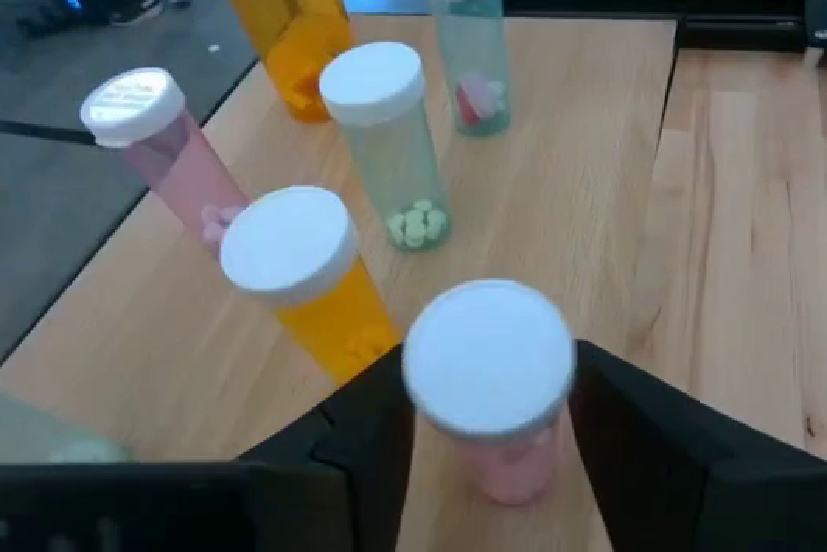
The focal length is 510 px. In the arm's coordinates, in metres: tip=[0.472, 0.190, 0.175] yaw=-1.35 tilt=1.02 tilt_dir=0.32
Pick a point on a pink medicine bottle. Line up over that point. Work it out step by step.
Pink medicine bottle: pixel (493, 383)
Spot straight below the gripper: (489, 364)
Gap right in the image ≈ 0.002 m
Gap up in the image ≈ -0.016 m
Image right, in the arm's axes = (cos(yaw), sin(yaw)) = (cos(-1.35), sin(-1.35)) = (0.219, -0.976)
Image up, in the arm's axes = (-sin(yaw), cos(yaw)) = (0.976, 0.219)
Move = gap right × image right + gap up × image up = 0.002 × (0.219, -0.976) + (-0.016) × (0.976, 0.219) = (-0.015, -0.005) m
New position = tip + move = (0.472, 0.190) + (-0.015, -0.005) = (0.457, 0.185) m
Distance to move = √((-0.015)² + (-0.005)²) = 0.016 m
Lined up before the move (within 0.02 m)? 0.016 < 0.02, so yes
